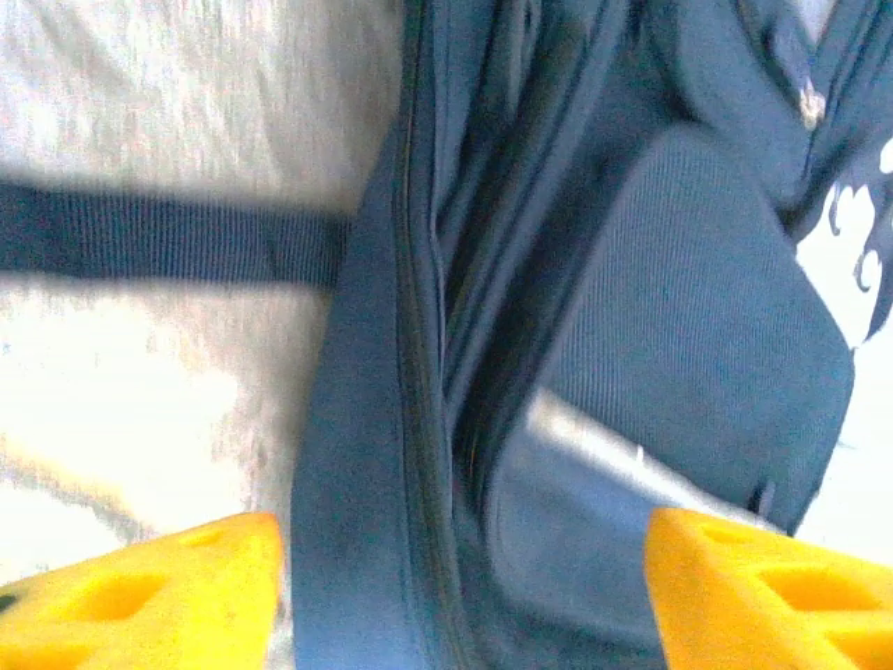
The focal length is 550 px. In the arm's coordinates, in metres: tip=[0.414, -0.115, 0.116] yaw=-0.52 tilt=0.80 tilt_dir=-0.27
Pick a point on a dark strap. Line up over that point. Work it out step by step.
Dark strap: at (155, 235)
Spot straight below the gripper: (223, 390)
Gap right in the image ≈ -0.012 m
Gap up in the image ≈ 0.045 m
Image right, in the arm's axes = (cos(yaw), sin(yaw)) = (cos(-0.52), sin(-0.52)) = (0.868, -0.497)
Image up, in the arm's axes = (-sin(yaw), cos(yaw)) = (0.497, 0.868)
Move = gap right × image right + gap up × image up = -0.012 × (0.868, -0.497) + 0.045 × (0.497, 0.868) = (0.012, 0.045) m
Target = tip + move = (0.414, -0.115) + (0.012, 0.045) = (0.426, -0.070) m
Distance to move = √(0.012² + 0.045²) = 0.047 m
Already lined up (within 0.02 m)? 0.047 ≥ 0.02, so no
